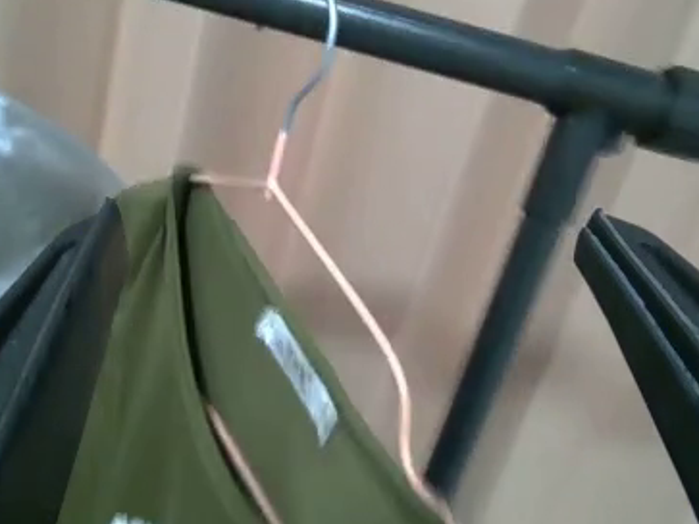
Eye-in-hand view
<question>What depth does the camera see the spot at pixel x=262, y=176 at?
A. 25.0cm
B. 16.2cm
C. 59.1cm
D. 38.4cm</question>
<answer>C</answer>
<question>Give me the range from the camera to the spot at pixel x=180, y=120.
A. 23.8cm
B. 55.6cm
C. 36.4cm</question>
<answer>B</answer>
<question>Determine the distance from the spot at pixel x=305, y=234 to the spot at pixel x=180, y=120.
A. 77.8cm
B. 26.7cm
C. 45.6cm
D. 15.7cm</question>
<answer>D</answer>
<question>I'd like the distance from the camera to the spot at pixel x=147, y=153.
A. 122.2cm
B. 56.3cm</question>
<answer>B</answer>
<question>What is the distance between the camera and the spot at pixel x=414, y=108?
A. 55.3cm
B. 27.9cm
C. 109.7cm</question>
<answer>A</answer>
<question>How far is the spot at pixel x=170, y=29 to the spot at pixel x=147, y=153?
A. 16.1cm
B. 7.6cm
C. 11.1cm
D. 5.2cm</question>
<answer>C</answer>
<question>The spot at pixel x=262, y=176 from the spot at pixel x=307, y=101, distance?
A. 8.3cm
B. 2.3cm
C. 4.3cm
D. 1.2cm</question>
<answer>A</answer>
